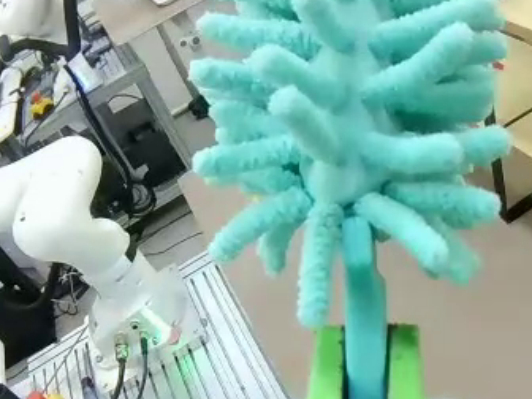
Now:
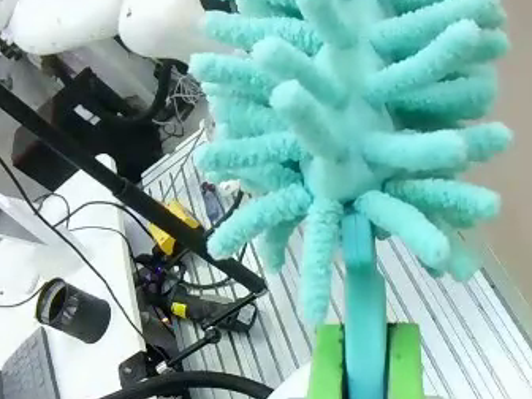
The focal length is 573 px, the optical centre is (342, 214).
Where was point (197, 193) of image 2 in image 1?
[77, 387]
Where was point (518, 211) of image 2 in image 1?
out of view
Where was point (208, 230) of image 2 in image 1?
out of view
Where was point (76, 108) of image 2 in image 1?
out of view
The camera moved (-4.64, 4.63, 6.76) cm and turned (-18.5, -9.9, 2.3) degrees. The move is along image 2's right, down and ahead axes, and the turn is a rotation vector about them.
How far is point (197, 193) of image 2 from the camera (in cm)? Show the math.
Same point in image 1: (77, 387)
Lens distortion: too large to triangulate
Estimated depth ≈ 107.1 cm
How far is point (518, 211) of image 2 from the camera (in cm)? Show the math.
Same point in image 1: out of view, so can't triangulate
Estimated depth ≈ 61.9 cm
